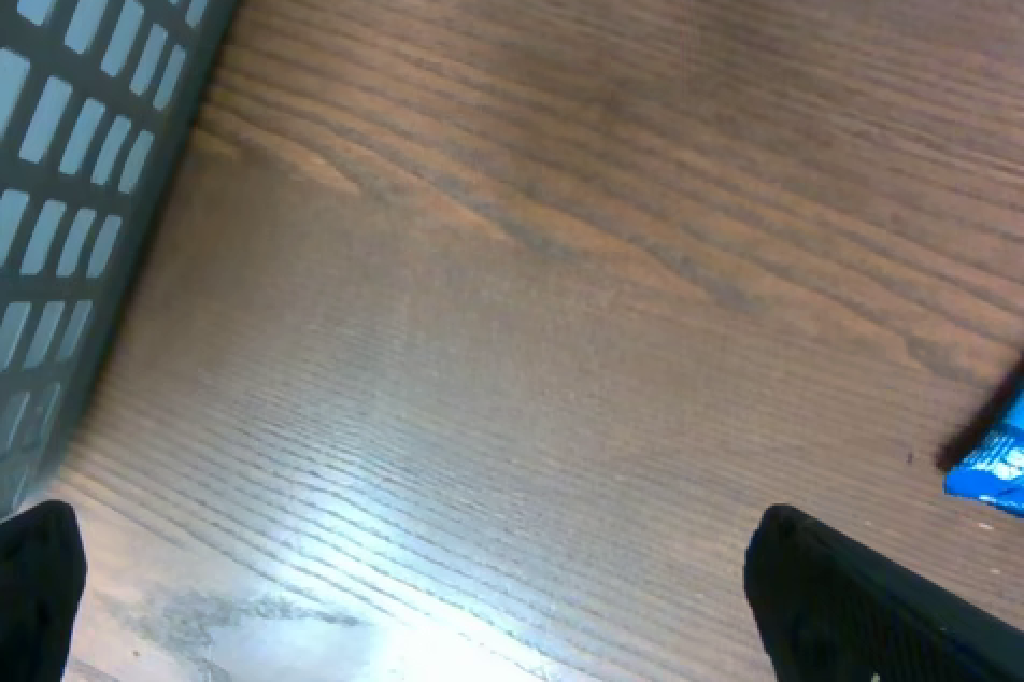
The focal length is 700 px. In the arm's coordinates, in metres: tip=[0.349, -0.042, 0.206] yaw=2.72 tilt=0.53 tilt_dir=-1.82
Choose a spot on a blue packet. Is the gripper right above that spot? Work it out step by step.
Blue packet: at (1022, 474)
Spot straight below the gripper: (455, 403)
Gap right in the image ≈ 0.220 m
Gap up in the image ≈ -0.022 m
Image right, in the arm's axes = (cos(yaw), sin(yaw)) = (cos(2.72), sin(2.72)) = (-0.912, 0.409)
Image up, in the arm's axes = (-sin(yaw), cos(yaw)) = (-0.409, -0.912)
Move = gap right · image right + gap up · image up = 0.220 · (-0.912, 0.409) + (-0.022) · (-0.409, -0.912) = (-0.192, 0.110) m
Target = tip + move = (0.349, -0.042) + (-0.192, 0.110) = (0.157, 0.068) m
Length of the move = √((-0.192)² + 0.110²) = 0.221 m
Lined up (within 0.02 m)? 0.221 ≥ 0.02, so no
